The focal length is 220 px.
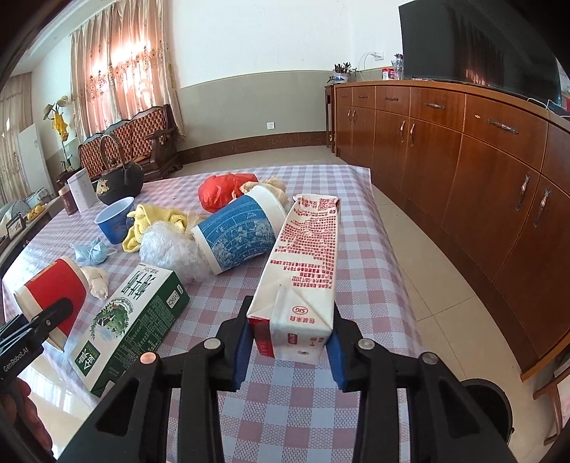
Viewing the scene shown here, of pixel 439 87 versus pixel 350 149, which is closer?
pixel 439 87

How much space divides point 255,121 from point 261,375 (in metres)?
2.645

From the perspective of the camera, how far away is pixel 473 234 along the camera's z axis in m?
0.639

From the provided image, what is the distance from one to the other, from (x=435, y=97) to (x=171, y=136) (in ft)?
8.263

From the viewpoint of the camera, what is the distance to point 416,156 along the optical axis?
91.9cm

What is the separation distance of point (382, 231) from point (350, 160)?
174.6 cm

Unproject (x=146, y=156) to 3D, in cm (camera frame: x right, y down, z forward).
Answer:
(-138.1, -87.9, 169.3)

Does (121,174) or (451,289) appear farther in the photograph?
(451,289)

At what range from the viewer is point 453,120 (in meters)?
0.587

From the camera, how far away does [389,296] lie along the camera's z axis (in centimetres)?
17.6

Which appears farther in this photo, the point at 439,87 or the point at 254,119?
the point at 254,119

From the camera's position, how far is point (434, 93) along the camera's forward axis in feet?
2.055

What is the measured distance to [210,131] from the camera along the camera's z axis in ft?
7.342

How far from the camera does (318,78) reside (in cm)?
197.0

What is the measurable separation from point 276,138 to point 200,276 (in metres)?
2.573

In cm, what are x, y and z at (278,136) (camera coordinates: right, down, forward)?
(-10.2, -131.0, 239.7)

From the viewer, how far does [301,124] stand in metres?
2.329
